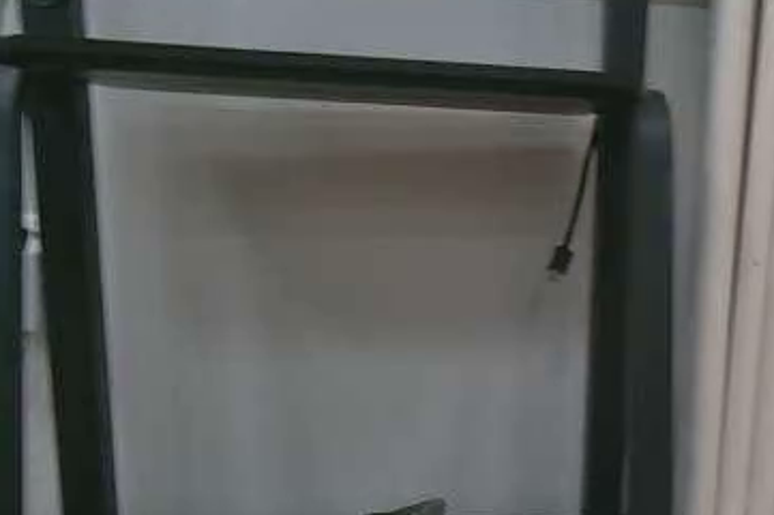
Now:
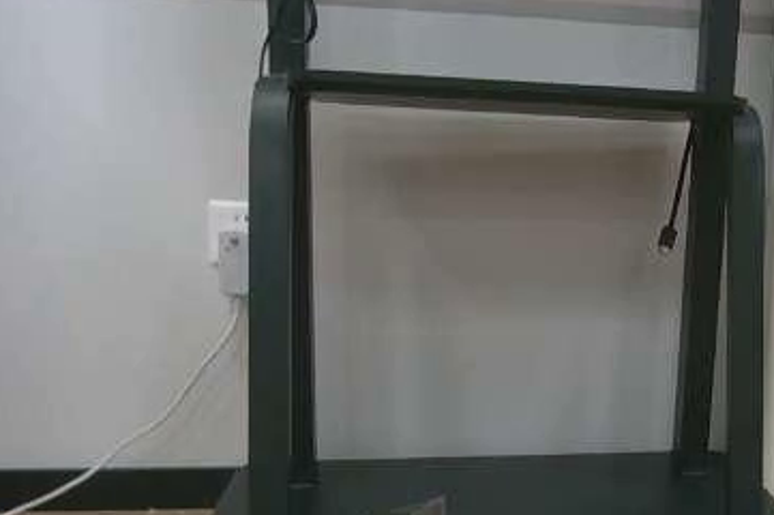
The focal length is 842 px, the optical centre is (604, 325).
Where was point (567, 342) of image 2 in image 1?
[452, 386]
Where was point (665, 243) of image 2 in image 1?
[558, 267]
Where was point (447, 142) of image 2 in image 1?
[292, 140]
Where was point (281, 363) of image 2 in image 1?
[7, 438]
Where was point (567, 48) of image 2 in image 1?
[442, 22]
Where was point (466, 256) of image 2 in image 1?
[321, 281]
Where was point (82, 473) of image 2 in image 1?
out of view
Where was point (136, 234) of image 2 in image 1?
out of view
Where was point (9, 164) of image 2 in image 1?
out of view
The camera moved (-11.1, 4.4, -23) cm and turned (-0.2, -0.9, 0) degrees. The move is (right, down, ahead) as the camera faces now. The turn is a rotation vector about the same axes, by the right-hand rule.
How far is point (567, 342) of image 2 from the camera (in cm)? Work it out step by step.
Same point in image 1: (452, 386)
Lens distortion: small
Without the rotation = (452, 386) rotated by (0.2, 0.9, 0) degrees = (466, 383)
Shift in x = 466 − 567 = -101 px
Pixels from centre = 466 − 604 = -138 px
Depth = (focal length × move right − pixels from centre × move ahead) ÷ shift = (842 × (-11.1) − (-138) × (-23)) ÷ (-101) = (-9346.2 − 3174) ÷ (-101) = -12520.2 ÷ (-101) = 124.0 cm
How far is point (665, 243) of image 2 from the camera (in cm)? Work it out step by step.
Same point in image 1: (558, 267)
Lens distortion: small
Without the rotation = (558, 267) rotated by (0.2, 0.9, 0) degrees = (571, 264)
Shift in x = 571 − 665 = -94 px
Pixels from centre = 571 − 604 = -33 px
Depth = (focal length × move right − pixels from centre × move ahead) ÷ shift = (842 × (-11.1) − (-33) × (-23)) ÷ (-94) = (-9346.2 − 759) ÷ (-94) = -10105.2 ÷ (-94) = 107.5 cm
